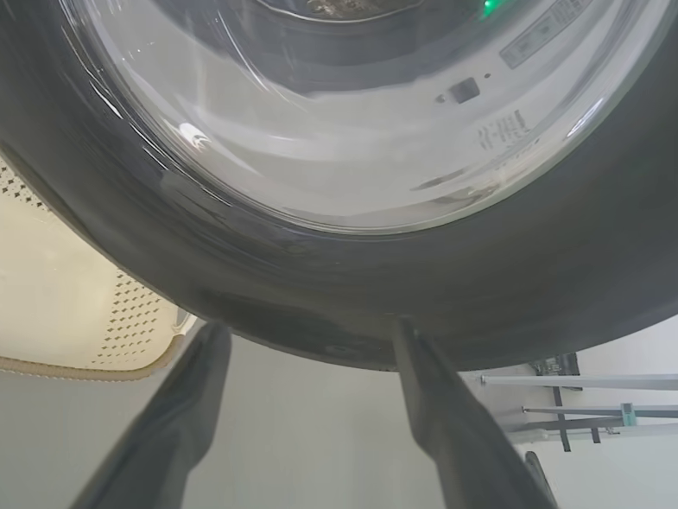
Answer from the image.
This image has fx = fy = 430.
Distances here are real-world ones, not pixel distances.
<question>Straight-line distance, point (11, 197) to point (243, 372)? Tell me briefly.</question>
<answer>The distance separating point (11, 197) and point (243, 372) is roughly 364mm.</answer>
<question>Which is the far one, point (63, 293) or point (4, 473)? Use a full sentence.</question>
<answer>Seen from the camera, of point (63, 293) and point (4, 473) the further one is point (63, 293).</answer>
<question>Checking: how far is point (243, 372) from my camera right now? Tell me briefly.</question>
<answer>The estimated depth of point (243, 372) from the camera is 613mm.</answer>
